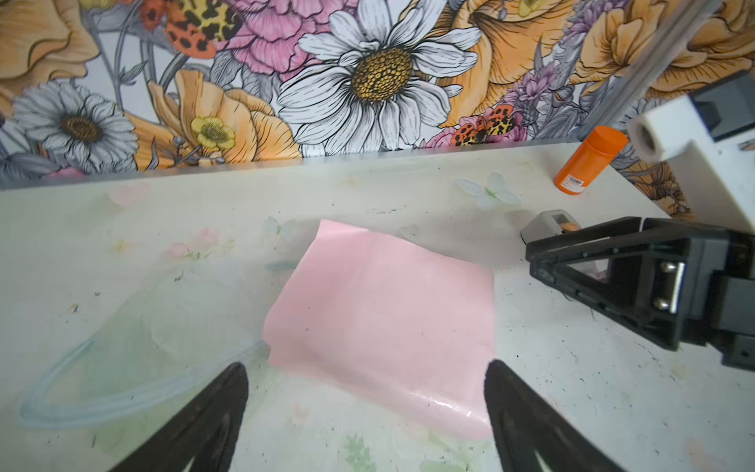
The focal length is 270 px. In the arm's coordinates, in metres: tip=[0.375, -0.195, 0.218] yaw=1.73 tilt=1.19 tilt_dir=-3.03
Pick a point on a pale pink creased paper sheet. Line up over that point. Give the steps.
Pale pink creased paper sheet: at (378, 321)
Spot straight below the gripper: (340, 440)
Gap right in the picture ≈ 0.027 m
Gap up in the picture ≈ 0.074 m
Picture right, in the arm's axes = (cos(yaw), sin(yaw)) = (cos(1.73), sin(1.73)) = (-0.159, 0.987)
Picture up, in the arm's axes = (-sin(yaw), cos(yaw)) = (-0.987, -0.159)
Move = gap right · picture right + gap up · picture up = 0.027 · (-0.159, 0.987) + 0.074 · (-0.987, -0.159) = (-0.077, 0.015) m
Target = tip + move = (0.375, -0.195) + (-0.077, 0.015) = (0.298, -0.180) m
Length of the move = √((-0.077)² + 0.015²) = 0.078 m
Lined up before moving (within 0.02 m)? 0.078 ≥ 0.02, so no
